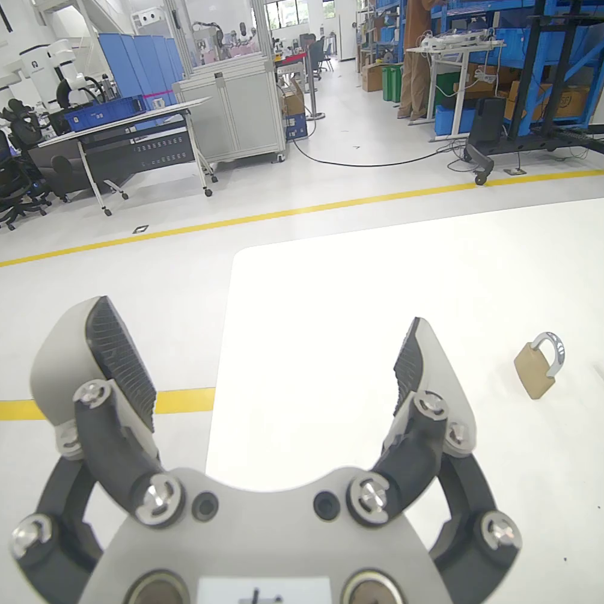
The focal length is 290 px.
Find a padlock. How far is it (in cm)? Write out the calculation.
Location: (536, 367)
Edge pixels: (523, 348), (555, 376)
Apparent span = √((555 - 523)² + (376 - 348)²) = 43 px
True span ≈ 3.8 cm
Distance from the camera = focal length × true span / apparent span = 290 × 3.8 / 43 = 25.6 cm
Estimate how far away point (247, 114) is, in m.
2.785
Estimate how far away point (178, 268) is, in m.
1.854
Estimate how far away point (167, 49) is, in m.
5.524
